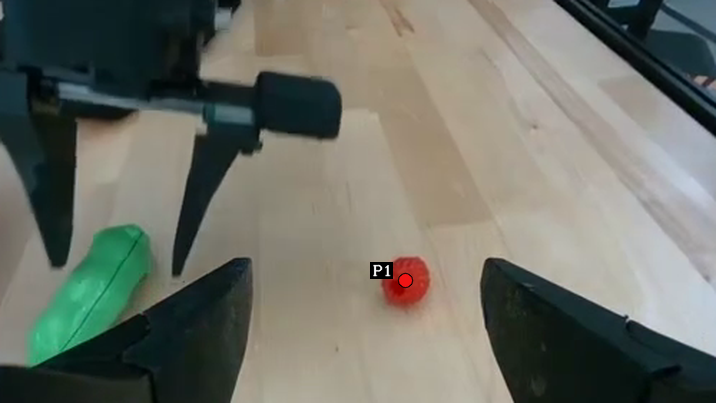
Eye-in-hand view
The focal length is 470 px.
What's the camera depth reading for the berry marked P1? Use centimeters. 23.0 centimetres
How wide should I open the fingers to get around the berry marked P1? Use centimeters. 2.4 centimetres
